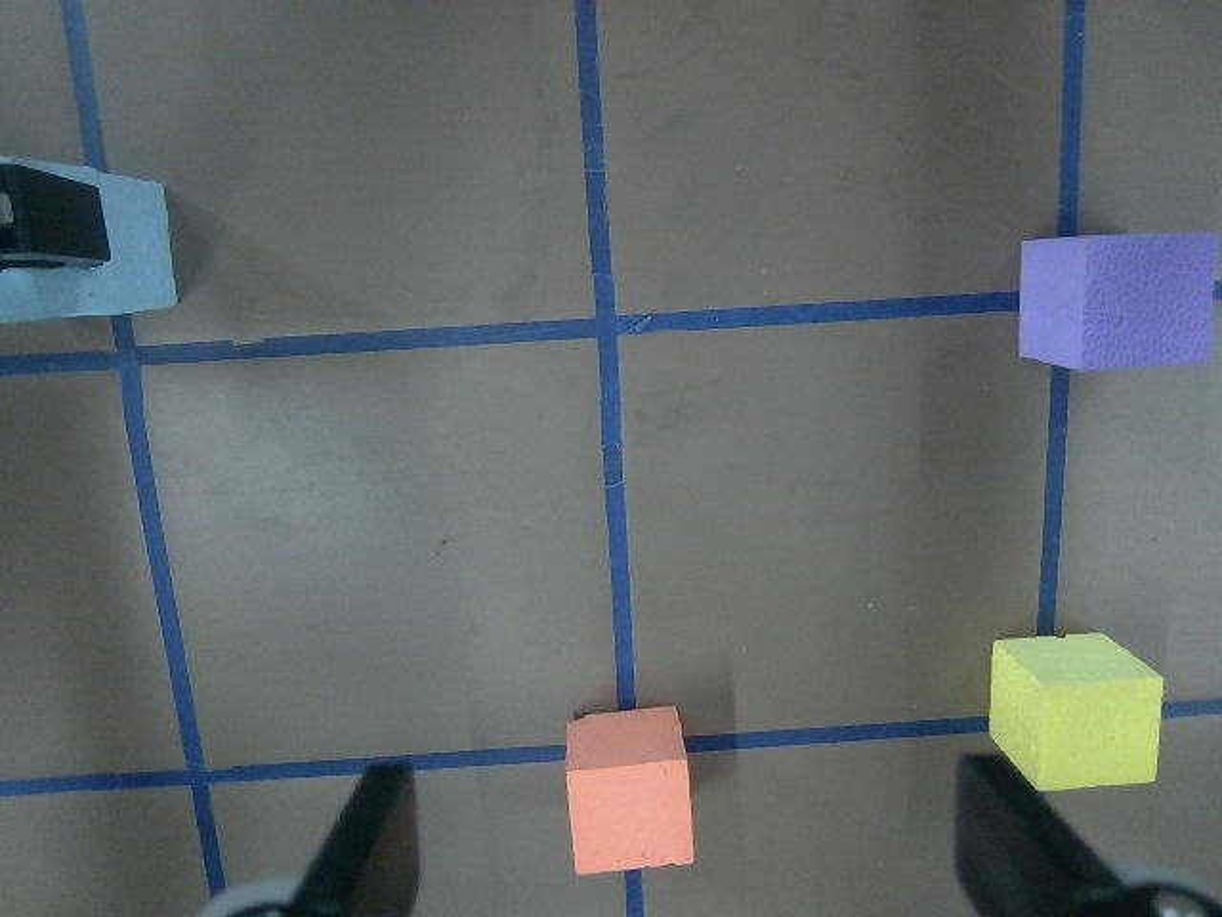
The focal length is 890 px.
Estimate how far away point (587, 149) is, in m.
0.435
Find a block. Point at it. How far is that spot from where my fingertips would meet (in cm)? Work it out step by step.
Where the fingertips would meet: at (680, 778), depth ≈ 16.0 cm
Block: at (1075, 707), depth ≈ 43.8 cm
Ahead = object depth - fingertip depth = 43.8 - 16.0 = 27.8 cm
Right of the fingertips ≈ 21.6 cm
Down from the fingertips ≈ 6.5 cm
Straight-line distance = √(ahead² + right² + down²) = √(27.8² + 21.6² + 6.5²) = 35.8 cm
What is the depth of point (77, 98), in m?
0.425
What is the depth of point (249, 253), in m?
0.441
